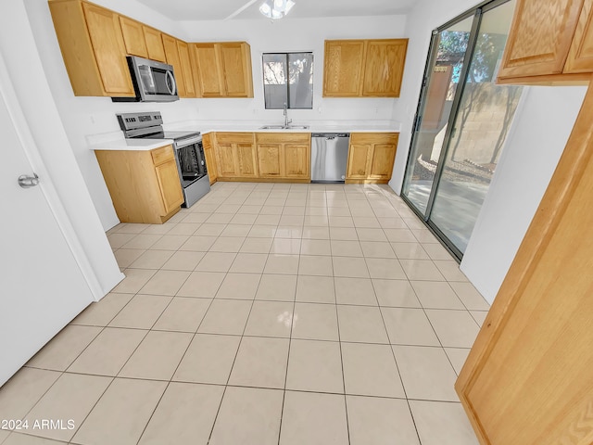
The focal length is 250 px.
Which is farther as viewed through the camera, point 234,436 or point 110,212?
point 110,212

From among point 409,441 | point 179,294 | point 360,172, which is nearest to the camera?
point 409,441

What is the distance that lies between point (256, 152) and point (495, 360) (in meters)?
4.02

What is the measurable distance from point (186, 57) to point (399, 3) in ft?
10.5

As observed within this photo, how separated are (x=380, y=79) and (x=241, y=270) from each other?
3.72 m

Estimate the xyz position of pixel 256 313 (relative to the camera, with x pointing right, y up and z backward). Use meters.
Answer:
(-0.29, -0.65, -1.79)

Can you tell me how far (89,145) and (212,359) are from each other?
8.75ft

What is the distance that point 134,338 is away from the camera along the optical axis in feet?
5.29

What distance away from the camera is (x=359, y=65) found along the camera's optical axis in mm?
3971

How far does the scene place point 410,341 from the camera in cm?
158

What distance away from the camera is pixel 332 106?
4508 millimetres

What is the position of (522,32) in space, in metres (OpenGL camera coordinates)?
(0.90, 0.76, -1.00)

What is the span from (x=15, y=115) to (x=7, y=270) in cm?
83

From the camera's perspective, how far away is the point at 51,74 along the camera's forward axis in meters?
2.33

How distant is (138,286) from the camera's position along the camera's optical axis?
2061 mm

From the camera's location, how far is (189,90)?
4098 millimetres

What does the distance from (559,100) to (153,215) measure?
359 cm

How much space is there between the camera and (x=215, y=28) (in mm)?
4160

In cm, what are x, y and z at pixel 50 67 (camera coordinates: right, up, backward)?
(-226, 143, -231)

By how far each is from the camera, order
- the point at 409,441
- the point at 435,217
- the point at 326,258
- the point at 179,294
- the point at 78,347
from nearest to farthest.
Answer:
the point at 409,441, the point at 78,347, the point at 179,294, the point at 326,258, the point at 435,217

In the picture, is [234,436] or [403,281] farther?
[403,281]

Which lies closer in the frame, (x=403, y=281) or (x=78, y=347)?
(x=78, y=347)

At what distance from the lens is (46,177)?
1.53 m
